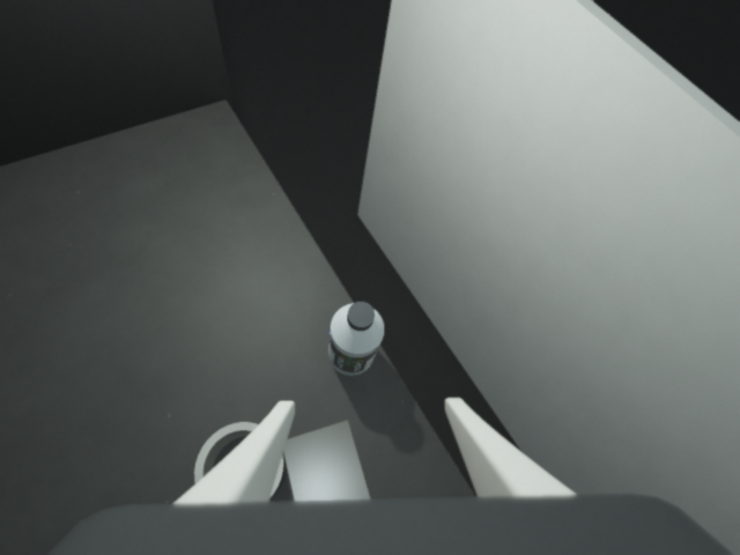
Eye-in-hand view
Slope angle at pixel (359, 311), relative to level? 0 degrees
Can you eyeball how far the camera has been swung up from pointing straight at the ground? 28 degrees
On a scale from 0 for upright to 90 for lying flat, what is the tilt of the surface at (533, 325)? 0 degrees
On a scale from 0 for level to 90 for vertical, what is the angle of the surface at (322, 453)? 0 degrees
